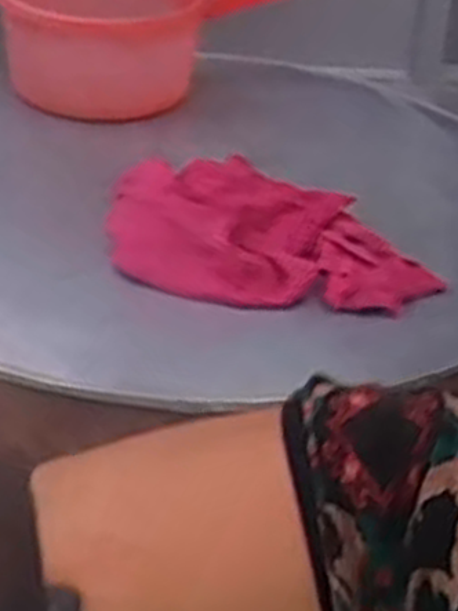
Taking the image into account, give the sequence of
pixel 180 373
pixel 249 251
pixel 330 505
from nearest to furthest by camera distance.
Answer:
pixel 330 505 < pixel 180 373 < pixel 249 251

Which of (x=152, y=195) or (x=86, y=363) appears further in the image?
(x=152, y=195)

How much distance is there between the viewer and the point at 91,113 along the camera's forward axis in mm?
859

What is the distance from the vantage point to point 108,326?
1.959 feet

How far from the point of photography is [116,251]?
25.59 inches

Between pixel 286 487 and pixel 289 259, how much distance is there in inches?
12.37

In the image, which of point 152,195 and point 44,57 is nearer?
point 152,195

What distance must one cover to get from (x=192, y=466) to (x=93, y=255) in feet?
1.106

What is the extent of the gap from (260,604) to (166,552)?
0.111 ft

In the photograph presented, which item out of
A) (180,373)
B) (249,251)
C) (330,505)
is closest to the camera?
(330,505)

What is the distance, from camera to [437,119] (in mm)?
932

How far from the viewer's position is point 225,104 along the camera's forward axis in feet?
2.948

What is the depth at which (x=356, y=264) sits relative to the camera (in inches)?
25.08

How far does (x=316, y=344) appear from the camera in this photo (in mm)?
591

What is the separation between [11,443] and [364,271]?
0.224 meters

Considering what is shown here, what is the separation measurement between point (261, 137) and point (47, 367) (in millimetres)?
362

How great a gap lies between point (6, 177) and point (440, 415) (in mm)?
548

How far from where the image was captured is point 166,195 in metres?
0.648

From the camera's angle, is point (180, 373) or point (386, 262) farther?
point (386, 262)

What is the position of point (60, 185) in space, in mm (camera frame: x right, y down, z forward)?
(-123, -88, 781)

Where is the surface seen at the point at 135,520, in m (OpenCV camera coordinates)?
(-0.029, 0.067, 0.341)

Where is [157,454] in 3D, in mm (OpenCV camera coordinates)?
(-23, 48, 349)

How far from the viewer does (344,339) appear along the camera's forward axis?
1.966 ft
